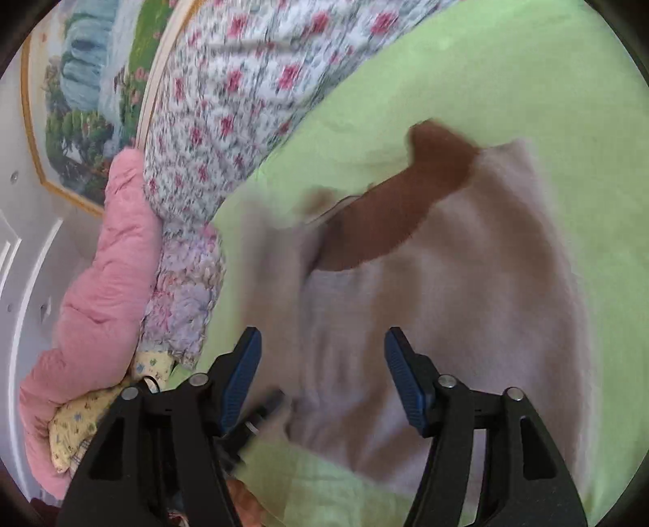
As far as I can tell, point (315, 99) is 34.2 cm from the camera.
Between point (456, 406) and point (315, 99), the distance is 42.9 cm.
Point (501, 109) sits 14.9 cm from the camera.
